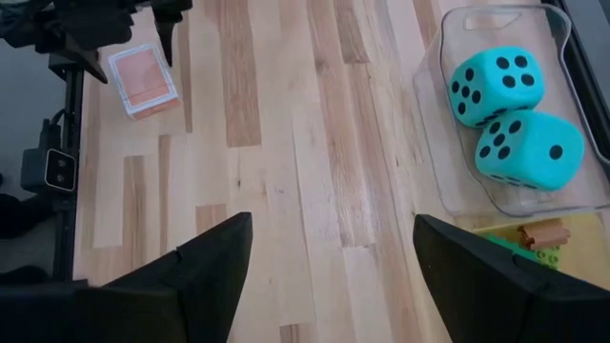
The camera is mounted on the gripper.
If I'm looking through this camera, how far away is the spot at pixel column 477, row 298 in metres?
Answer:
0.073 meters.
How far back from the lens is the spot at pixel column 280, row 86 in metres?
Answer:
0.443 meters.
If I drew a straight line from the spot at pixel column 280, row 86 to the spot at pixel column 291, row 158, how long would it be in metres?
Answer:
0.109 meters.
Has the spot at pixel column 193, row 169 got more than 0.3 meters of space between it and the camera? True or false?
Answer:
True.
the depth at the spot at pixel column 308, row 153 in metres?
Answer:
0.420 meters.
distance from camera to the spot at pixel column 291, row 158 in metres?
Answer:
0.416 meters.
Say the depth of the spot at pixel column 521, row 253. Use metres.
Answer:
0.365 meters.
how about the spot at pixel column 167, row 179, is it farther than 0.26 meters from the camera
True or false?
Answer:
True.
